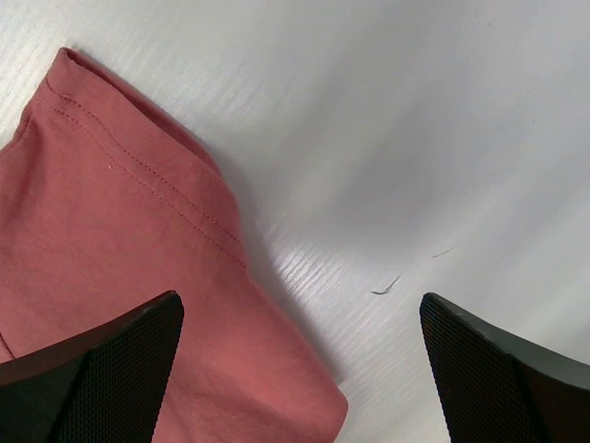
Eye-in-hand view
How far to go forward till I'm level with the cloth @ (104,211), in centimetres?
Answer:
Roughly 4.0 centimetres
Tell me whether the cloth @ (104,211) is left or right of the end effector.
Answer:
Left
